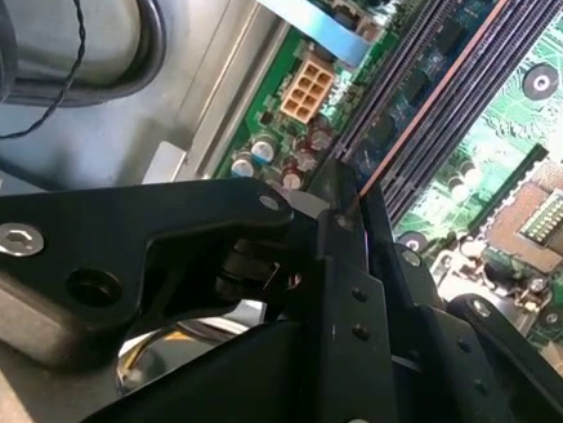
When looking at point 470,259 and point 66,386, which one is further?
point 470,259

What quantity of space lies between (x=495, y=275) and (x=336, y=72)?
0.341 feet

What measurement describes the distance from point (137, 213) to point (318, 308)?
3.5 centimetres

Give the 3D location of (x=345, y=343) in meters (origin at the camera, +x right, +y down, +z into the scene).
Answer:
(0.010, 0.020, 0.078)

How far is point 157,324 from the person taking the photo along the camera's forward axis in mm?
98

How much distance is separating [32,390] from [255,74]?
13.3 centimetres

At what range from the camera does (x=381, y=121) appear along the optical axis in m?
0.159

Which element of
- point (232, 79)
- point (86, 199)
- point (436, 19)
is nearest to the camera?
point (86, 199)

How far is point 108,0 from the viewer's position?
174 millimetres

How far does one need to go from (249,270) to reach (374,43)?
0.284 ft

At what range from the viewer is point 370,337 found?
8.2cm

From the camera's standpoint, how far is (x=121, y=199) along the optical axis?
90 millimetres

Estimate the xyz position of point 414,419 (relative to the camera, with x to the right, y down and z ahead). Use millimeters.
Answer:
(20, 32, 77)

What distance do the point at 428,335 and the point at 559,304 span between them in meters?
0.148

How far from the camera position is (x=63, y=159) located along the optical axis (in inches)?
7.92

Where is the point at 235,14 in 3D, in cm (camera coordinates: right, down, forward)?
(-1.5, -6.6, 17.2)

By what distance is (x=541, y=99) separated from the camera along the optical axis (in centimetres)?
16.4

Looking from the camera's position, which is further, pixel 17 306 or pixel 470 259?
pixel 470 259

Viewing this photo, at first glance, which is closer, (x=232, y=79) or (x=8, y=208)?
(x=8, y=208)

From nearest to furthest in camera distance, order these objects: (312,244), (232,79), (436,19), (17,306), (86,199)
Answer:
1. (17,306)
2. (86,199)
3. (312,244)
4. (436,19)
5. (232,79)

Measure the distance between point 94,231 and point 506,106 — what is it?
0.461 feet

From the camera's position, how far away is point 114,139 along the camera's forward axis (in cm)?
19.7

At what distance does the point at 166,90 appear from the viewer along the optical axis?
18.6 centimetres
